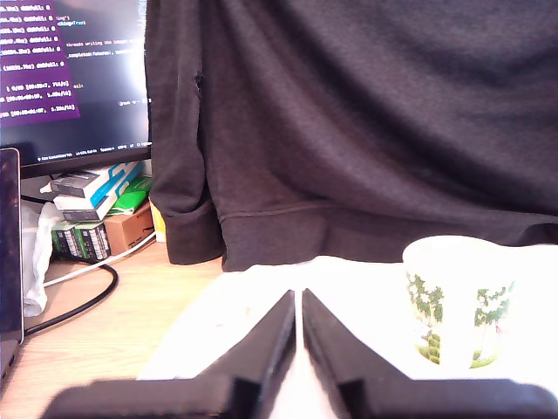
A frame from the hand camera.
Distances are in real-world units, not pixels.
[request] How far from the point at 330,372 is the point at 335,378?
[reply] 0.3 centimeters
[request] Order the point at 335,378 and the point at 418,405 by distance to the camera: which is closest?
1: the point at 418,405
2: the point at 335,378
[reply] 1: the point at 418,405
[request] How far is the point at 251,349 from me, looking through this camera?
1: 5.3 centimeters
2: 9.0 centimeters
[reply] 2: 9.0 centimeters
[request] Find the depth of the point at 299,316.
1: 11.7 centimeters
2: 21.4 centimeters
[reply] 1: 11.7 centimeters
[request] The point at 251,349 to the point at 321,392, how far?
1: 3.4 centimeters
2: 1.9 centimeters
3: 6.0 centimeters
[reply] 2: 1.9 centimeters
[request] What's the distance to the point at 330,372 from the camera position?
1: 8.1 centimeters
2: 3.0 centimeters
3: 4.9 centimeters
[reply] 1: 8.1 centimeters
